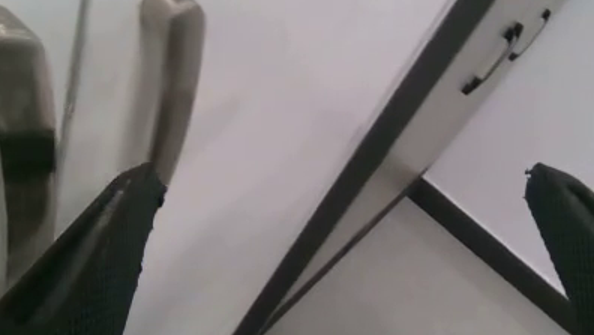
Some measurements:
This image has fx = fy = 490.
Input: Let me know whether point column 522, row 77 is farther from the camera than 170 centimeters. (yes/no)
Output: no
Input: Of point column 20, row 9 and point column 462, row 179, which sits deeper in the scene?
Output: From the camera's viewpoint, the farther of point column 20, row 9 and point column 462, row 179 is point column 462, row 179.
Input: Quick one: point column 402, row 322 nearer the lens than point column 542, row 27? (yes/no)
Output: no
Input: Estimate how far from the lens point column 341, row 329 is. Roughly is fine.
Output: The depth of point column 341, row 329 is 109 centimeters.
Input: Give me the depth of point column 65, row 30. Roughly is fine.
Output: Relative to the camera, point column 65, row 30 sits at a depth of 14 centimeters.
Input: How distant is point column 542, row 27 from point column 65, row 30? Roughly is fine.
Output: The vector from point column 65, row 30 to point column 542, row 27 has a length of 106 centimeters.
